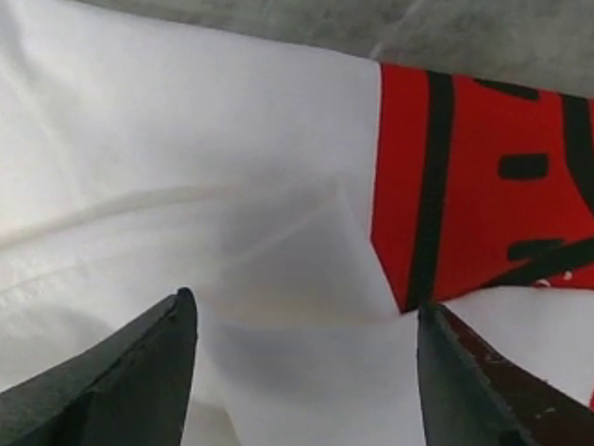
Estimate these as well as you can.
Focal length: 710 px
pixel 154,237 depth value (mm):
186
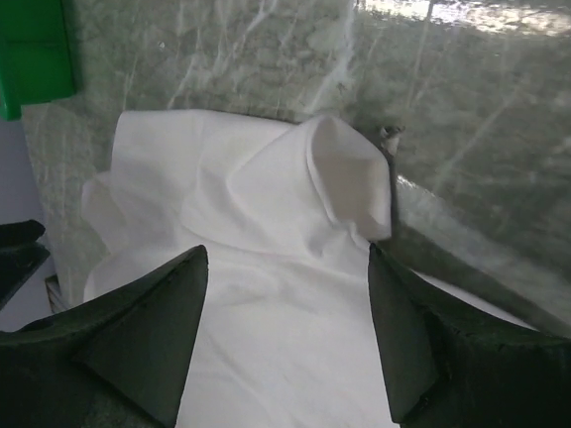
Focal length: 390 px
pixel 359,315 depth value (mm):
202
